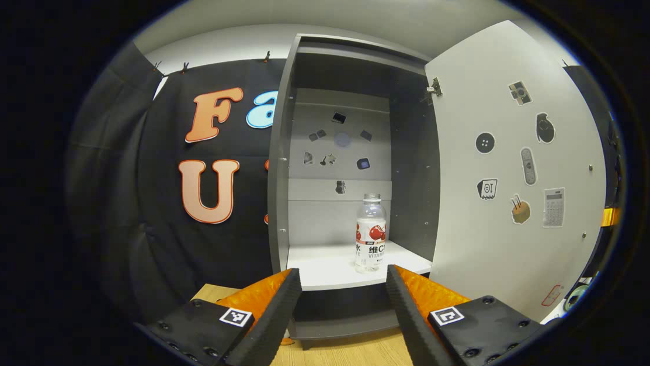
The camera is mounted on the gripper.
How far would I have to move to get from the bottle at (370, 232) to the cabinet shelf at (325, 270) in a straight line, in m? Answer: About 0.148 m
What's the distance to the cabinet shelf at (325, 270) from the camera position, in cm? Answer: About 37.9 cm
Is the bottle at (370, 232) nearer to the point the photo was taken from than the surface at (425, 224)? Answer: Yes
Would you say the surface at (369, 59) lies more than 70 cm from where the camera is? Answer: No
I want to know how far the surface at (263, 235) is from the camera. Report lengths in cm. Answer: About 69.1 cm
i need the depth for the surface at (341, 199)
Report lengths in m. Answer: About 0.589 m
